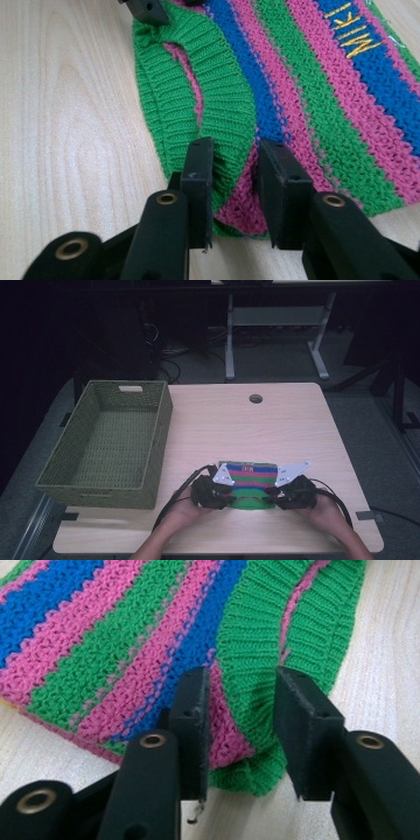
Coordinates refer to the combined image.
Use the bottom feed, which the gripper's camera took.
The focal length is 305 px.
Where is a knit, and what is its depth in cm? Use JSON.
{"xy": [128, 632], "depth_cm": 11.2}
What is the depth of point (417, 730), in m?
0.119
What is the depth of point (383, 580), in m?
0.145
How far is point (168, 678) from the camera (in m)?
0.105
